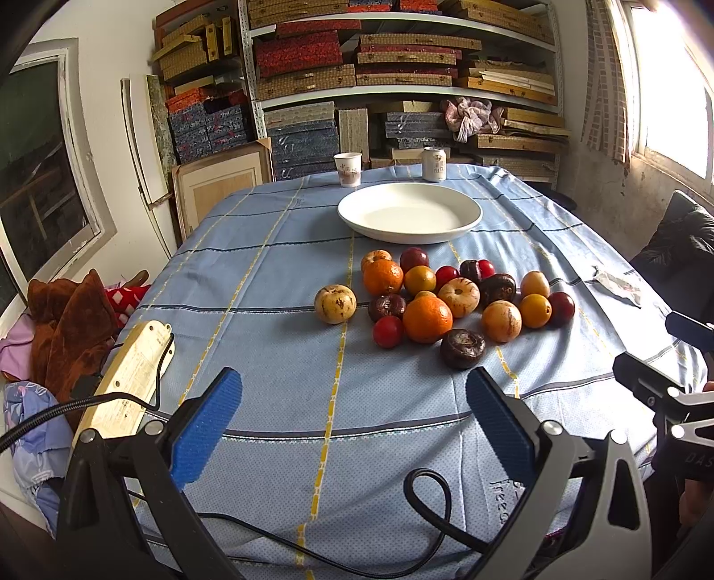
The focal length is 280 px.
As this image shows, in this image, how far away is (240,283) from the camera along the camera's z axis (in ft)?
1.24

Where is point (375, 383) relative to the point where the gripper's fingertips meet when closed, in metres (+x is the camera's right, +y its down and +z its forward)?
(0.019, 0.042, 0.096)

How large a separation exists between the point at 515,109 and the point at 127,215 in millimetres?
2217

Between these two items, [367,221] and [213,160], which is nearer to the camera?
[367,221]

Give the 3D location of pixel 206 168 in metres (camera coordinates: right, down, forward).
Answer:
(-0.830, -0.714, 1.280)

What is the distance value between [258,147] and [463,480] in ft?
5.21

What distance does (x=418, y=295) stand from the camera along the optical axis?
0.29 metres

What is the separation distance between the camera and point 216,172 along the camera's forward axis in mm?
1299

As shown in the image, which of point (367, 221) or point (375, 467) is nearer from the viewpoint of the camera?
point (375, 467)

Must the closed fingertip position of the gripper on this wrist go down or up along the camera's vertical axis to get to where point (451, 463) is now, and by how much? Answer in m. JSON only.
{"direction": "down", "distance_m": 0.079}

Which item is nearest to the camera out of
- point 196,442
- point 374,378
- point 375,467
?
point 196,442

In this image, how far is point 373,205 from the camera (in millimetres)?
529

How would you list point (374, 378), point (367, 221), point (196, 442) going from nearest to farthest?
point (196, 442) → point (374, 378) → point (367, 221)

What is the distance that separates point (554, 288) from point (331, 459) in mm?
337

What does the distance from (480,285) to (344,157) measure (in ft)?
1.78

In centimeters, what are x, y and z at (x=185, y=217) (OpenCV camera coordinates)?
(-100.7, -46.3, 138.7)

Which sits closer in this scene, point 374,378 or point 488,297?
point 374,378

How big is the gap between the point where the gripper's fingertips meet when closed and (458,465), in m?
0.11

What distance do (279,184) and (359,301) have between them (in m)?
0.60

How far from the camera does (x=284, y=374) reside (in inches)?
9.83

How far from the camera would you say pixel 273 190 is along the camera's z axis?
0.72 metres

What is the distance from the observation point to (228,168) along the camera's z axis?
1299 millimetres

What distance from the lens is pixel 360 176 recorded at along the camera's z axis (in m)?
0.68

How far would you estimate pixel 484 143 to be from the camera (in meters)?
1.22

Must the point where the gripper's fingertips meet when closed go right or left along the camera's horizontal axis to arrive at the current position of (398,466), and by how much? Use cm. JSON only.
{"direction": "right", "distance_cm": 3.1}

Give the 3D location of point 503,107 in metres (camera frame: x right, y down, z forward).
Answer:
(0.870, -1.085, 1.146)

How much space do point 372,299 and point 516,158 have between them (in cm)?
161.2
